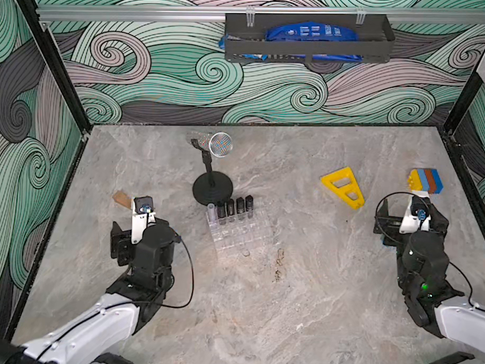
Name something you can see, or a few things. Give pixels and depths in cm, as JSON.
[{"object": "blue item in tray", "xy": [301, 32], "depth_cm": 94.5}]
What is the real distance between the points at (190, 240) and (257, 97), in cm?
48.9
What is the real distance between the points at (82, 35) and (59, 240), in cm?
54.2
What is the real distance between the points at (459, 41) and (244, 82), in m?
0.611
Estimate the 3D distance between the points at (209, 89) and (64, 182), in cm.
51.1
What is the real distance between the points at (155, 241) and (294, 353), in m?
0.396
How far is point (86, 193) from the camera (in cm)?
106.7
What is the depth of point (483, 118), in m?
1.123
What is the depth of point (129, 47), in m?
1.070
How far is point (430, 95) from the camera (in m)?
1.203
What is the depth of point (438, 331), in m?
0.632
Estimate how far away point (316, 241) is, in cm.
97.7
